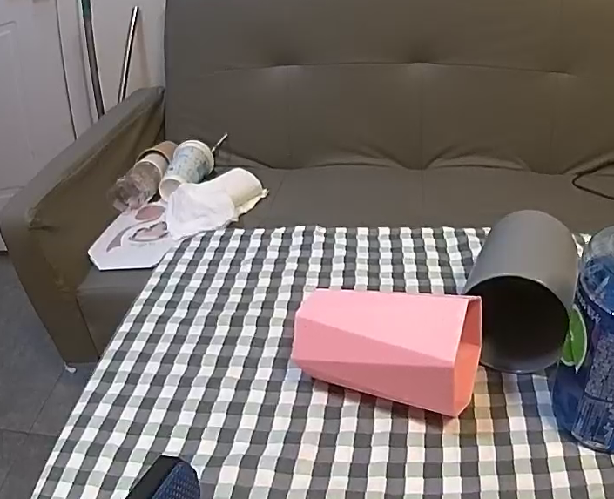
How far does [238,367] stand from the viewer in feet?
1.072

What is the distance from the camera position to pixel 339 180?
1080mm

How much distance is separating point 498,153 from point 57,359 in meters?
1.086

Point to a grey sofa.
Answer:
[412, 90]

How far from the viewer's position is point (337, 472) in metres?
0.250

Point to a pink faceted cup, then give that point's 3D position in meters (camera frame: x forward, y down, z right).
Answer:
(390, 348), at (0.259, 0.049, 0.041)

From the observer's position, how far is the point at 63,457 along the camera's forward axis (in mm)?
268

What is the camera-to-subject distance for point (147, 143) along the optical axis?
1156mm

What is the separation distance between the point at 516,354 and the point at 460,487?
0.347 feet

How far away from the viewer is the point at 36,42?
1.274 m

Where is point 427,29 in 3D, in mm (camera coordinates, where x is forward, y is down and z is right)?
(1048, -470, 233)

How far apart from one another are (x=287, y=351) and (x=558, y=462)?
0.177 meters

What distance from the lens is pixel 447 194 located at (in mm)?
996

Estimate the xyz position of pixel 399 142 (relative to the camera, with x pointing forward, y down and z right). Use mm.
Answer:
(1128, -232, 192)

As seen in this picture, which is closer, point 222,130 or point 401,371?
point 401,371

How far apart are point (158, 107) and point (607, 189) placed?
3.309 ft

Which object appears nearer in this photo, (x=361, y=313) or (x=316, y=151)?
(x=361, y=313)

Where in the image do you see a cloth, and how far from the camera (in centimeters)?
[194, 190], 97.3 centimeters

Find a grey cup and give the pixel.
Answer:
(521,294)

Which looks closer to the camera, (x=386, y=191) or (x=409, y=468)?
(x=409, y=468)

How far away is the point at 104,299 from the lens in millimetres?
859
